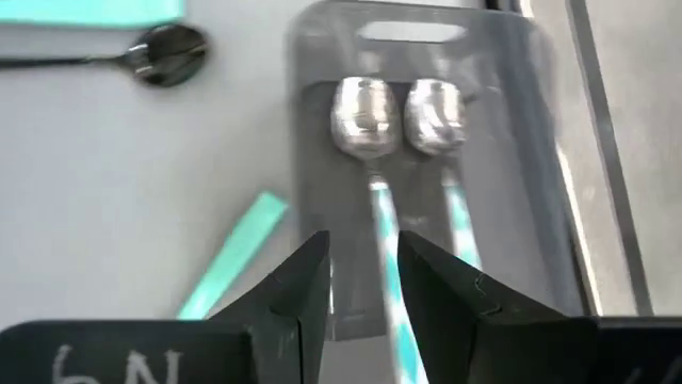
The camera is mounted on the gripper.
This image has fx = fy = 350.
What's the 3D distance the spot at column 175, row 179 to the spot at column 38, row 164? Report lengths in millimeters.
77 millimeters

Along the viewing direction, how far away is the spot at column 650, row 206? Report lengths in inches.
54.0 inches

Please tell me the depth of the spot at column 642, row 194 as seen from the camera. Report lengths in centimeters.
136.6 centimeters

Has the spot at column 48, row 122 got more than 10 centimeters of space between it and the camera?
yes

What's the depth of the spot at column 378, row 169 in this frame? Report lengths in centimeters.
24.4 centimeters

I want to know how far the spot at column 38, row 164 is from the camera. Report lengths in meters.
0.203 meters

